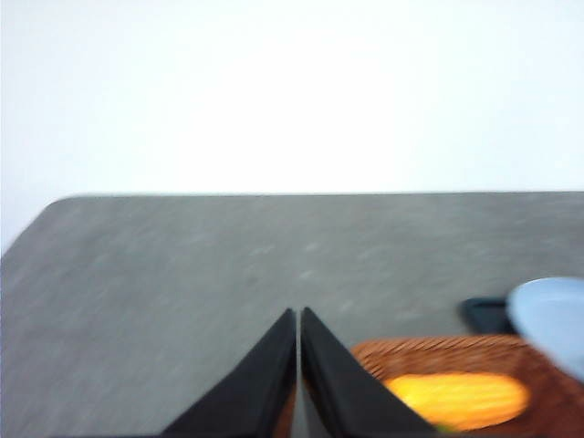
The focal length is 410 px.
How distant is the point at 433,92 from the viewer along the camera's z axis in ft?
2.543

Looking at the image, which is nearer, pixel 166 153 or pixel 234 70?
pixel 234 70

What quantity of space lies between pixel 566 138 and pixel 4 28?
104.3 cm

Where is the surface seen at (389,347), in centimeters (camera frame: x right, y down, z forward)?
(8.0, 12.1, 39.0)

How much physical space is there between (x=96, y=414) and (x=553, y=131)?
91.9 centimetres

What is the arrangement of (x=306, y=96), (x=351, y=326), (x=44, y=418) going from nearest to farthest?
(x=44, y=418), (x=351, y=326), (x=306, y=96)

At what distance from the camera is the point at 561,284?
1.853 ft

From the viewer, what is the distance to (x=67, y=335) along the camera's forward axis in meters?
0.468

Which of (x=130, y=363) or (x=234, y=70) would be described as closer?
(x=130, y=363)

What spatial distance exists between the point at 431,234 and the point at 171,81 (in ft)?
1.690

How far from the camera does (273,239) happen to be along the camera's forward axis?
674mm

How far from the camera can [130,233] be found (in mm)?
669

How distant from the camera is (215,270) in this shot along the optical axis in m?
0.591

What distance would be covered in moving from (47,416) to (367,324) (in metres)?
0.342

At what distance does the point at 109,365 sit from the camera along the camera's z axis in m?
0.435

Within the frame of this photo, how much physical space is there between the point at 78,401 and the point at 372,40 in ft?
2.187

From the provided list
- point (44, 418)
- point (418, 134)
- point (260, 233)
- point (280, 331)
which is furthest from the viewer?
point (418, 134)

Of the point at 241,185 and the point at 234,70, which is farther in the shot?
the point at 241,185

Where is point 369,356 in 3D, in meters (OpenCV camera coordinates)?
(0.060, 0.128, 0.384)

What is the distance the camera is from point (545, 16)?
73.9 centimetres

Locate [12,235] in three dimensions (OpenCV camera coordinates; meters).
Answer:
(-0.545, 0.033, 0.779)

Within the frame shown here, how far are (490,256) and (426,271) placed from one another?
0.124 m

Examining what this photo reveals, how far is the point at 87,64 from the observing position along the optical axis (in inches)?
26.65
